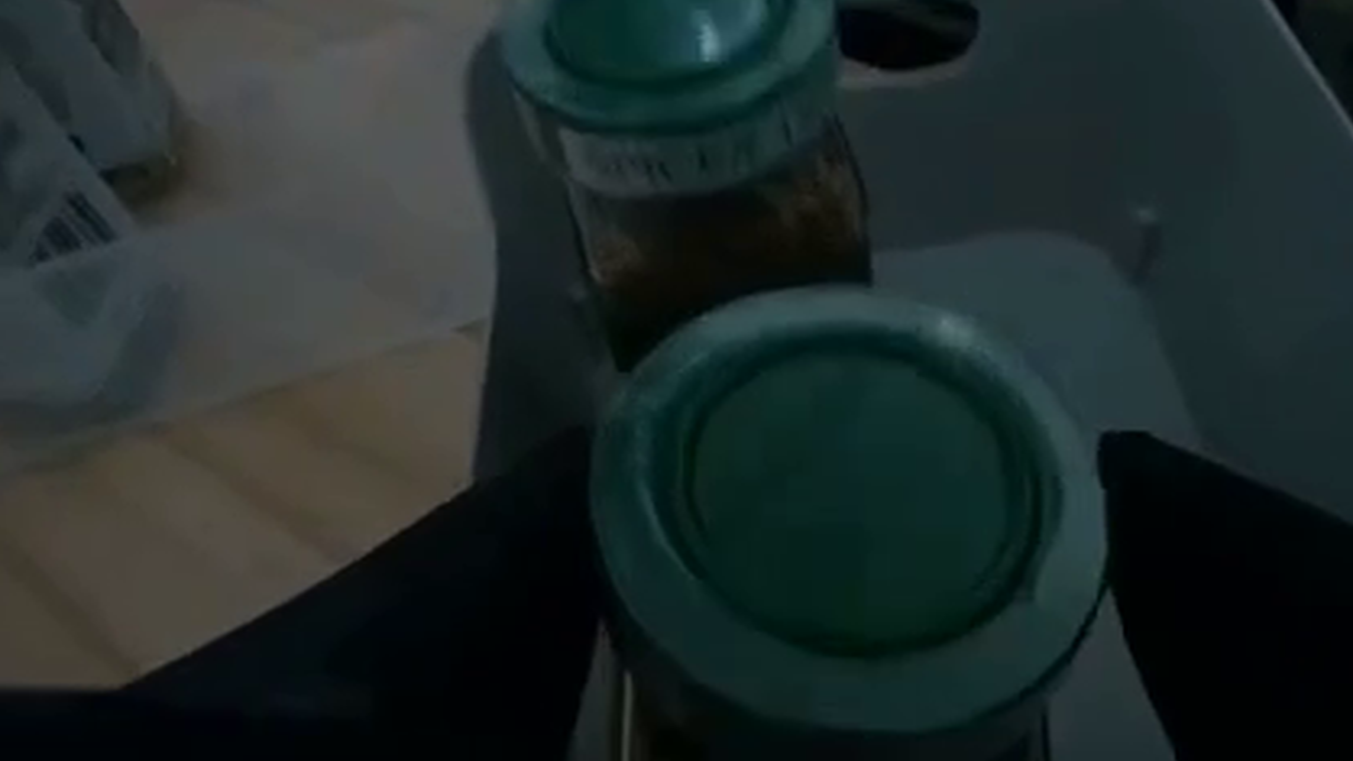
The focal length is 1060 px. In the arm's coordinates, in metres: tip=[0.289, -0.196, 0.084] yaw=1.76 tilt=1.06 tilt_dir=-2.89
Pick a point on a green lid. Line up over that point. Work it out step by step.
Green lid: pixel (671, 34)
Spot straight below the gripper: (871, 467)
Gap right in the picture ≈ -0.022 m
Gap up in the picture ≈ 0.057 m
Picture right, in the arm's axes = (cos(yaw), sin(yaw)) = (cos(1.76), sin(1.76)) = (-0.188, 0.982)
Picture up, in the arm's axes = (-sin(yaw), cos(yaw)) = (-0.982, -0.188)
Move = gap right × picture right + gap up × picture up = -0.022 × (-0.188, 0.982) + 0.057 × (-0.982, -0.188) = (-0.052, -0.032) m
Goal = tip + move = (0.289, -0.196) + (-0.052, -0.032) = (0.237, -0.228) m
Length of the move = √((-0.052)² + (-0.032)²) = 0.061 m
Already lined up (within 0.02 m)? 0.061 ≥ 0.02, so no
